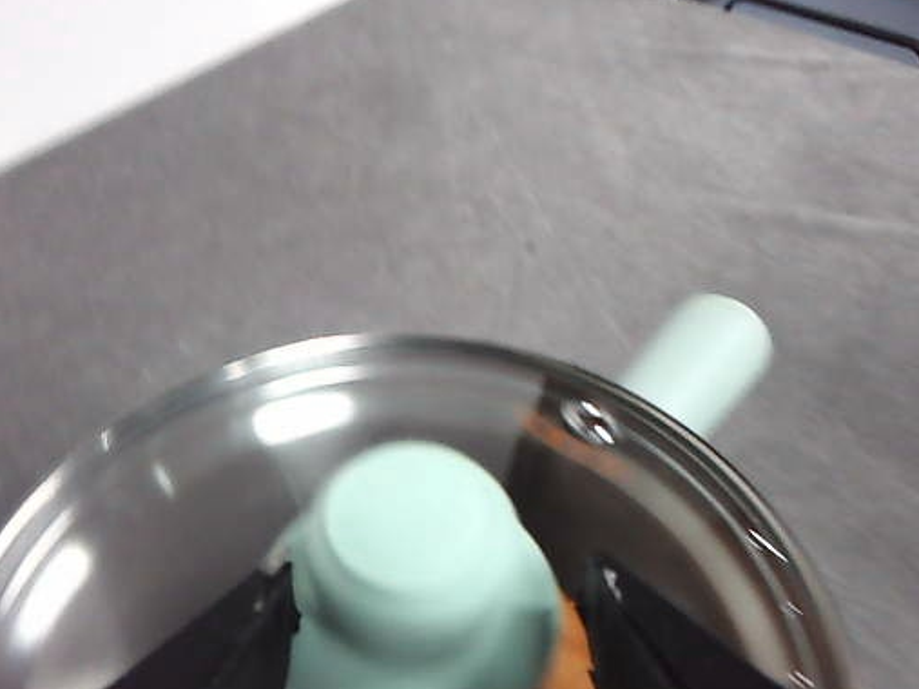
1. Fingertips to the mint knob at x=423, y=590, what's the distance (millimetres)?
24 millimetres
